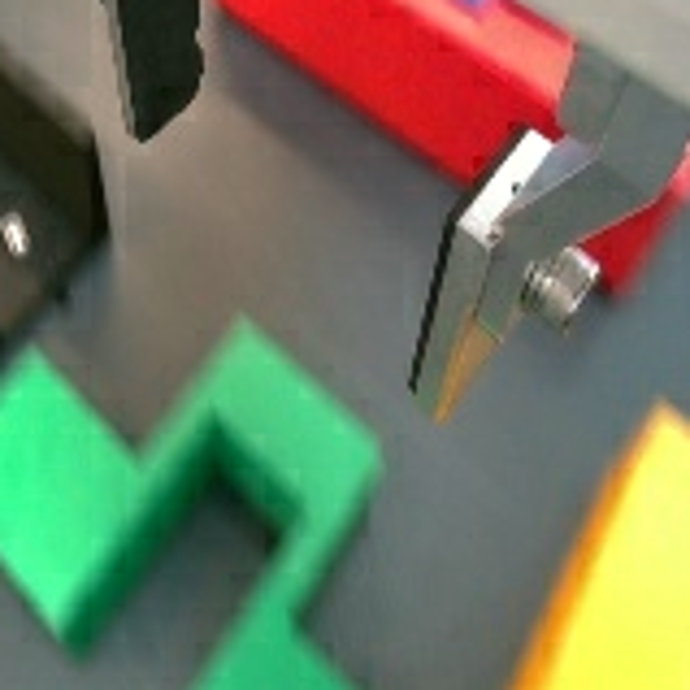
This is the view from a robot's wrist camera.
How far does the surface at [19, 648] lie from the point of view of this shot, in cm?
21 centimetres
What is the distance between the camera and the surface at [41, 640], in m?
0.21 metres
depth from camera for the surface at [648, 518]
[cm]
23 centimetres
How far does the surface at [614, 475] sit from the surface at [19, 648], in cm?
22 centimetres
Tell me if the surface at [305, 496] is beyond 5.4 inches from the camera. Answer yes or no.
yes
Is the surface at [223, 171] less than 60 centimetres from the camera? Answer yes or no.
yes
